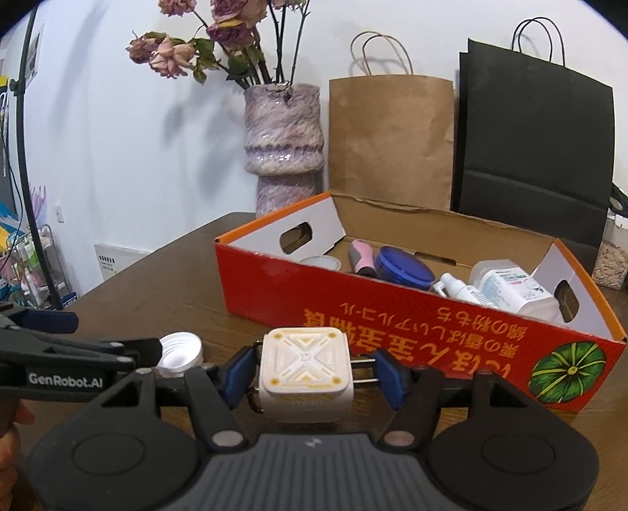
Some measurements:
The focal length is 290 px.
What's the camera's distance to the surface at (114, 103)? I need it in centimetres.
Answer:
Depth: 58.7 centimetres.
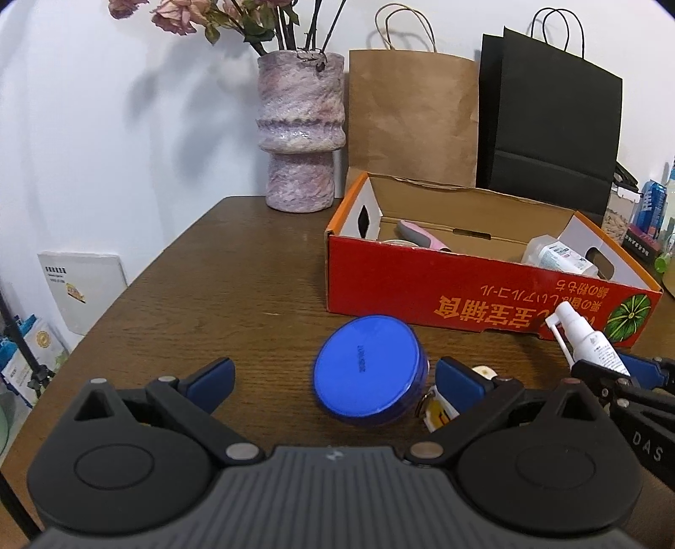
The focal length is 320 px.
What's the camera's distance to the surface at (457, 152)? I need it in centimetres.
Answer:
Depth: 41.4 centimetres.
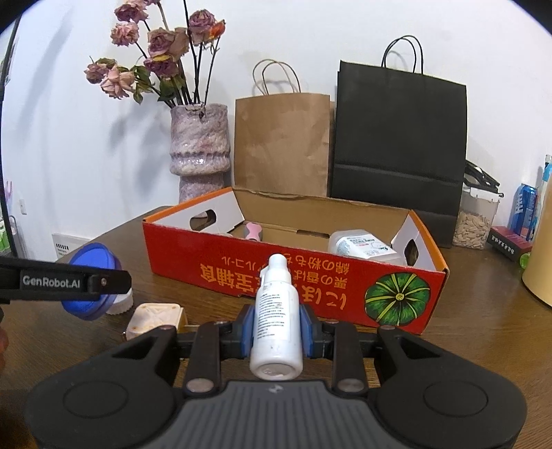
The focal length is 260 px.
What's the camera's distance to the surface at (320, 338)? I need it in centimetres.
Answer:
Depth: 9.7 centimetres.
